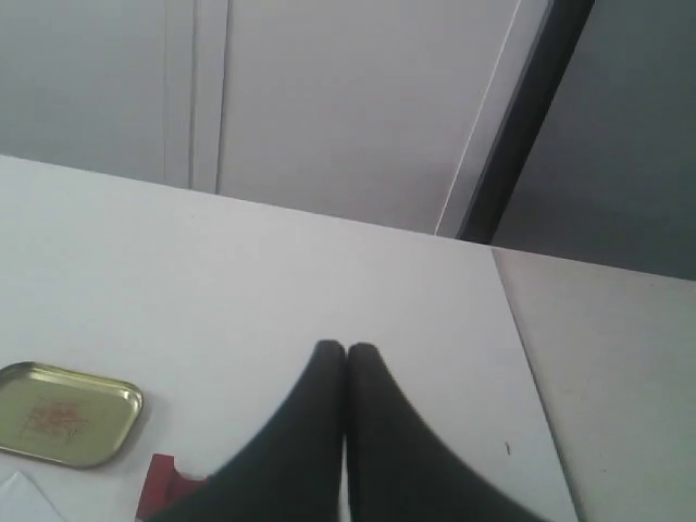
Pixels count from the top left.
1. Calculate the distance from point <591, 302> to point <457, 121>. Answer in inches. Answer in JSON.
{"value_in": 13}
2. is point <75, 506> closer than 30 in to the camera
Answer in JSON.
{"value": true}
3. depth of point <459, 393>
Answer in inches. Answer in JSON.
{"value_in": 23}
